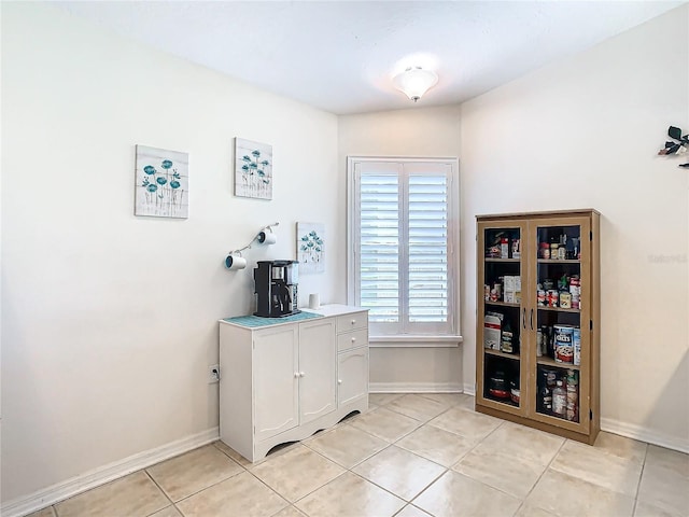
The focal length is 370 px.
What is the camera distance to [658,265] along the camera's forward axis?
2521 mm

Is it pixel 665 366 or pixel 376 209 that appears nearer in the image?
pixel 665 366

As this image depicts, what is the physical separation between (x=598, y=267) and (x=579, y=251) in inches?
9.8

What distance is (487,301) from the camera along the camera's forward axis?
10.1 feet

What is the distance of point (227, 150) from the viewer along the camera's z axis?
9.10 ft

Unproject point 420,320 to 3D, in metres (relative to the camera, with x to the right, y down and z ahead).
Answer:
(0.71, 0.58, 3.49)

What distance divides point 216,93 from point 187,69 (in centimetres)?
23

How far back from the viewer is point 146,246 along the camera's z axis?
7.73ft

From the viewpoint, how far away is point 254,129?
2.95 meters

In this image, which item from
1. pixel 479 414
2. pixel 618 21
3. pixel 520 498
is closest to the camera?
pixel 520 498

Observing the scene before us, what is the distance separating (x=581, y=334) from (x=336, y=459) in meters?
1.87

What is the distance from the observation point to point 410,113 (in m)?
3.54

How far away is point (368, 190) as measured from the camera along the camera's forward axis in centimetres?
354

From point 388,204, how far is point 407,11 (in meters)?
1.64

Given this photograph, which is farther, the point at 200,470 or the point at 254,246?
the point at 254,246

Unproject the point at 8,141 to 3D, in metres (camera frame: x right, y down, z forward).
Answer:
(-1.70, -0.59, 1.88)

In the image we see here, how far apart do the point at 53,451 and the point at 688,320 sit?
388cm

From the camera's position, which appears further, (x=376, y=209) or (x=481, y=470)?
(x=376, y=209)

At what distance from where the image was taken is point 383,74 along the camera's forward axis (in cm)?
285

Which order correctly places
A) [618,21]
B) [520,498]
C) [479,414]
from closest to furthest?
1. [520,498]
2. [618,21]
3. [479,414]

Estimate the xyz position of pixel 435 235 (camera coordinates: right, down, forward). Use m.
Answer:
(0.85, -0.22, 3.49)

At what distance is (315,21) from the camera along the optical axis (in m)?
2.22

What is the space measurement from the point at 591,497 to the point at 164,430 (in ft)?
8.32
